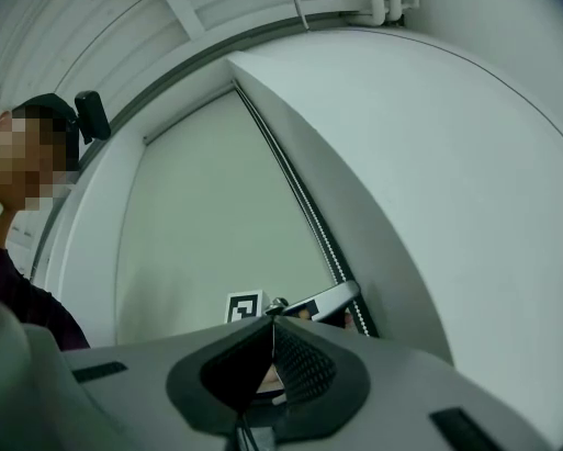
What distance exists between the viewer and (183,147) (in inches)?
28.70

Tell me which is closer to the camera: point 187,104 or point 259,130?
point 259,130

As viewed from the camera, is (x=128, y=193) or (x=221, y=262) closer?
(x=221, y=262)

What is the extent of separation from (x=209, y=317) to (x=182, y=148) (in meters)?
0.80

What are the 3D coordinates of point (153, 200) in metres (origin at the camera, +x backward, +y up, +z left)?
(-0.632, 0.119, 0.584)

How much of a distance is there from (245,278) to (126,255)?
0.61m

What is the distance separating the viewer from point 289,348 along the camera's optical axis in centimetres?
8.0

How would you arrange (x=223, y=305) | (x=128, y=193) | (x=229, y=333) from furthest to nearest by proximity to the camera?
1. (x=128, y=193)
2. (x=223, y=305)
3. (x=229, y=333)

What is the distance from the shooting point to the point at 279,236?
16.60 inches

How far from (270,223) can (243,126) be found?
1.621 feet

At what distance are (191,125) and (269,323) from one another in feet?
3.59

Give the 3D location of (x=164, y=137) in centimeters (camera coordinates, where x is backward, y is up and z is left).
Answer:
(-86.9, 58.5, 76.1)

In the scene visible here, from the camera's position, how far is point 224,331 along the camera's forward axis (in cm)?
7.4

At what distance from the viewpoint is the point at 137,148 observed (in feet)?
2.77

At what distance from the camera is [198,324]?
1.244 ft

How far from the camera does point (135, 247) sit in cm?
55.2

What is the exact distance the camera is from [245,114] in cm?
69.2

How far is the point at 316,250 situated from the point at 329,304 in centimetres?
20.0

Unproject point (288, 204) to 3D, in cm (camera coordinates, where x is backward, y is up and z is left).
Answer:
(-45.1, 5.7, -1.8)

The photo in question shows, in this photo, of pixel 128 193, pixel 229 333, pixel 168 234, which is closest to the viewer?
pixel 229 333

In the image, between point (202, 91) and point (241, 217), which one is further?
point (202, 91)

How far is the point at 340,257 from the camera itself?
1.163ft

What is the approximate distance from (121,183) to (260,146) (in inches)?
32.00
